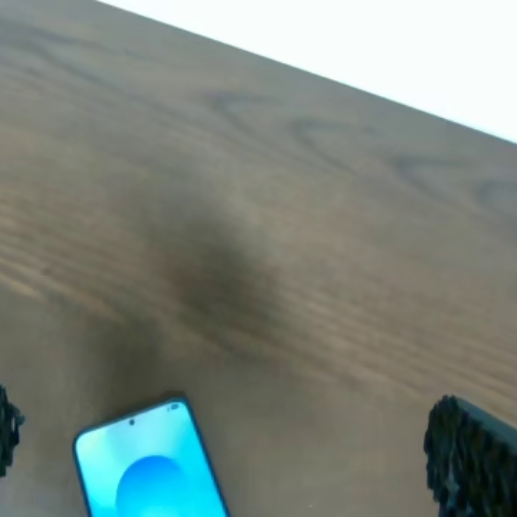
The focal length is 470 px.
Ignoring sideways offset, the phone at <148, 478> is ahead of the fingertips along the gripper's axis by 0.120 meters.
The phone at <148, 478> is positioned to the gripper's left.
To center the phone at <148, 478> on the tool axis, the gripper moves 0.042 meters left and 0.167 meters down.
